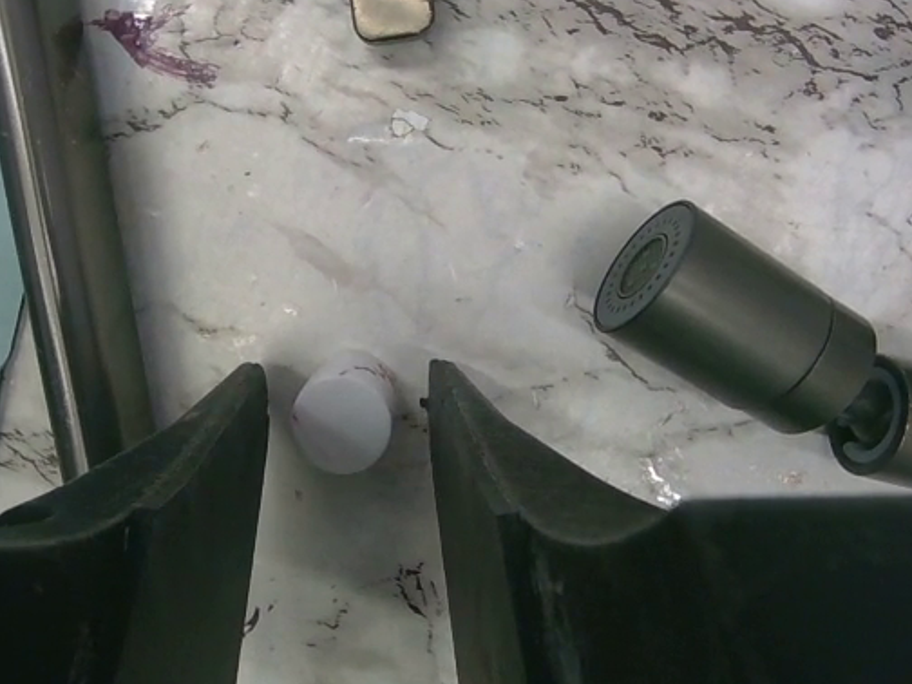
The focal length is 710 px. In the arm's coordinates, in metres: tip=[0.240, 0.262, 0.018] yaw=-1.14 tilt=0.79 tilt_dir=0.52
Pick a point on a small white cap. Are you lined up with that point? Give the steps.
Small white cap: at (342, 415)
Spot straight below the gripper: (346, 382)
Gap right in the image ≈ 0.002 m
Gap up in the image ≈ -0.003 m
Image right, in the arm's axes = (cos(yaw), sin(yaw)) = (cos(-1.14), sin(-1.14)) = (0.418, -0.909)
Image up, in the arm's axes = (-sin(yaw), cos(yaw)) = (0.909, 0.418)
Move = gap right × image right + gap up × image up = 0.002 × (0.418, -0.909) + (-0.003) × (0.909, 0.418) = (-0.002, -0.003) m
New position = tip + move = (0.240, 0.262) + (-0.002, -0.003) = (0.238, 0.259) m
Length of the move = √((-0.002)² + (-0.003)²) = 0.004 m
Lined up (within 0.02 m)? 0.004 < 0.02, so yes
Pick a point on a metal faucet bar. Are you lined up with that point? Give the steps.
Metal faucet bar: at (28, 156)
Spot straight below the gripper: (346, 382)
Gap right in the image ≈ -0.055 m
Gap up in the image ≈ 0.046 m
Image right, in the arm's axes = (cos(yaw), sin(yaw)) = (cos(-1.14), sin(-1.14)) = (0.418, -0.909)
Image up, in the arm's axes = (-sin(yaw), cos(yaw)) = (0.909, 0.418)
Move = gap right × image right + gap up × image up = -0.055 × (0.418, -0.909) + 0.046 × (0.909, 0.418) = (0.019, 0.069) m
New position = tip + move = (0.240, 0.262) + (0.019, 0.069) = (0.259, 0.331) m
Length of the move = √(0.019² + 0.069²) = 0.072 m
Lined up (within 0.02 m)? 0.072 ≥ 0.02, so no
